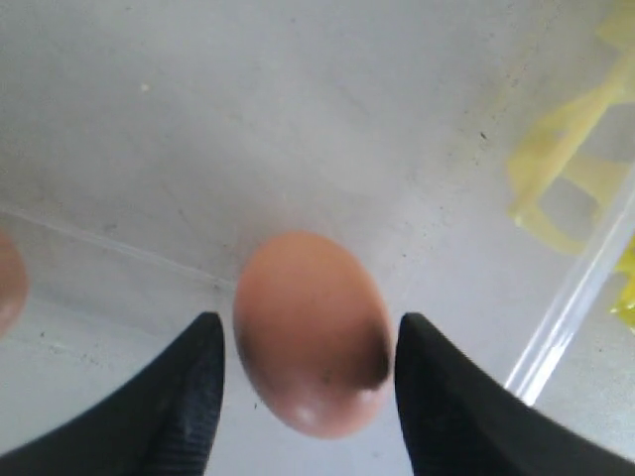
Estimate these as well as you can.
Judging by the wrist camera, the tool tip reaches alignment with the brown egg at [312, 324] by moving up.
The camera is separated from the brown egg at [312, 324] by 9.9 cm.
